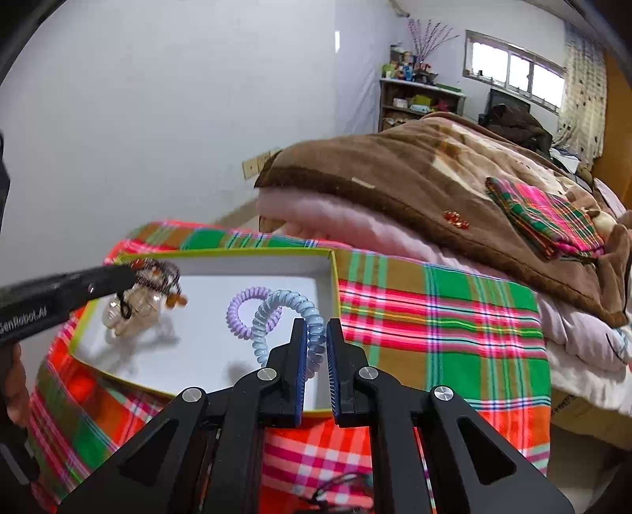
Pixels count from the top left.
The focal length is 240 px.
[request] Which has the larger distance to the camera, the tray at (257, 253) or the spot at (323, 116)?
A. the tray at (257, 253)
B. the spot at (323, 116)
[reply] B
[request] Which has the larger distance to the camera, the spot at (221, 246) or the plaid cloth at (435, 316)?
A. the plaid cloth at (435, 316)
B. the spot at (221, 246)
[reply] B
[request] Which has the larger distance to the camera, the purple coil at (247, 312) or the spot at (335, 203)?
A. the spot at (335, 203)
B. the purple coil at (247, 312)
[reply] A
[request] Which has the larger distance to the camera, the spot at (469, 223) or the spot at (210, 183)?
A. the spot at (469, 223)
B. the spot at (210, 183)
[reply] B
